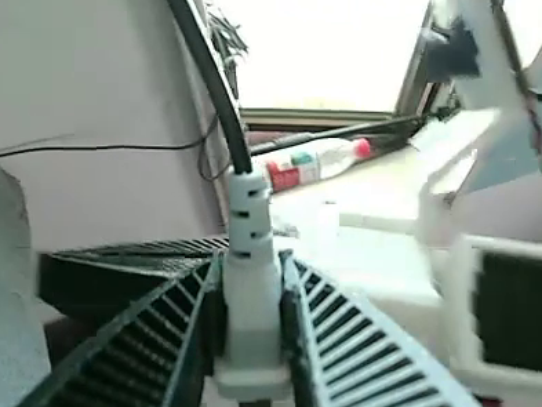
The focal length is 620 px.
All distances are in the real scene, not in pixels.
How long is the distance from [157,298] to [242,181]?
30mm

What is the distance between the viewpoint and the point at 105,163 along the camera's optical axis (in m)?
0.785

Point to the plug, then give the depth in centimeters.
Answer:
[247, 225], 12.7 centimeters

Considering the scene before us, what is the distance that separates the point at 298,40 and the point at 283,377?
1170 millimetres

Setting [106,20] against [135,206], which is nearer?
[106,20]

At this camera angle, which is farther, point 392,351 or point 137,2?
point 137,2

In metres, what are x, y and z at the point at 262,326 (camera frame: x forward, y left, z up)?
(0.125, 0.002, -0.024)

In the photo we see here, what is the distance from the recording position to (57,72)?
62.7 cm

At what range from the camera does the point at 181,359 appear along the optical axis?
101mm

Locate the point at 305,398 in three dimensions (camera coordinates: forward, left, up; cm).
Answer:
(9.5, -0.5, -2.9)

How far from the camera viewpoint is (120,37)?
2.013ft

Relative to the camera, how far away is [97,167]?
0.789 m

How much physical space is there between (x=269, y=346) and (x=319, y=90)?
131.3 centimetres

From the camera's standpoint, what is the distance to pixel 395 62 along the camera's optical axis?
1373 mm

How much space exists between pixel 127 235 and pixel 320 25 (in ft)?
1.845

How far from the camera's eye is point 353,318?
107mm

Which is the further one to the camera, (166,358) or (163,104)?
(163,104)

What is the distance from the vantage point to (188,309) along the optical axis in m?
0.118
